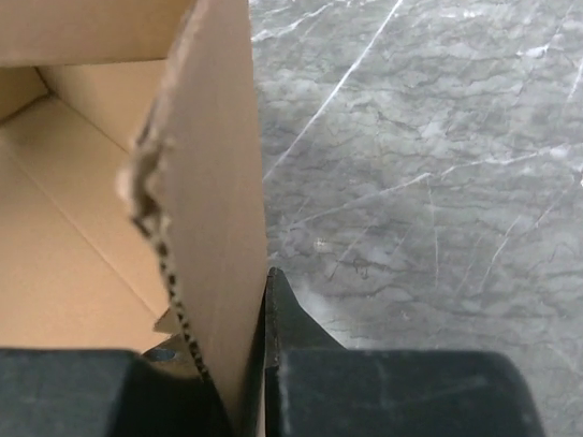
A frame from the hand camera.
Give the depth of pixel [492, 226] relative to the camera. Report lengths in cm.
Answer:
It's about 24.5 cm away.
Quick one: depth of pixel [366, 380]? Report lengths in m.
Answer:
Roughly 0.032 m from the viewpoint.
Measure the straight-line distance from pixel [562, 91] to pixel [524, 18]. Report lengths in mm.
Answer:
I'd say 55 mm.
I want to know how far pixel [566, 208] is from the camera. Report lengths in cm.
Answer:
It's 23.8 cm away.
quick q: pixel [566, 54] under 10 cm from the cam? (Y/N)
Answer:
N
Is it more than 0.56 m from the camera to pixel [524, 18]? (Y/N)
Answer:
N
